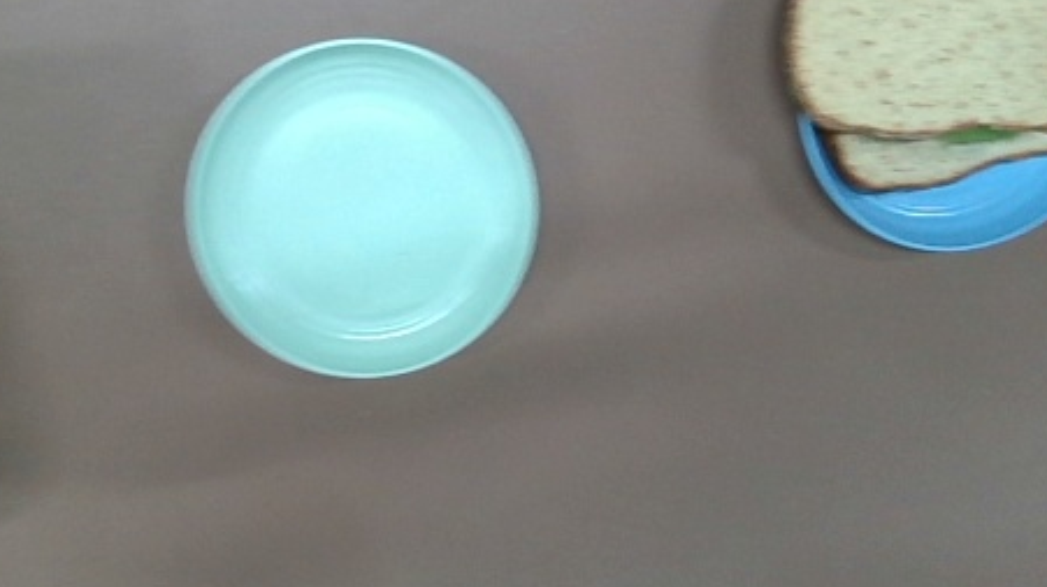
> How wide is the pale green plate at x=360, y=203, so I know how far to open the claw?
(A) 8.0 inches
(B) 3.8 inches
(A) 8.0 inches
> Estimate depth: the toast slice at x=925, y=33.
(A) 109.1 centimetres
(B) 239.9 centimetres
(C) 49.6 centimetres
(C) 49.6 centimetres
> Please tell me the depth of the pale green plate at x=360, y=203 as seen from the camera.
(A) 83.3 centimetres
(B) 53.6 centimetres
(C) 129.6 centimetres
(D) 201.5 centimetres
(B) 53.6 centimetres
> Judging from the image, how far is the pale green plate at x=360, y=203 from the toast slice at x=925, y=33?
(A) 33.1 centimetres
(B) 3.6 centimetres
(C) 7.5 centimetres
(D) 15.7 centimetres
(A) 33.1 centimetres
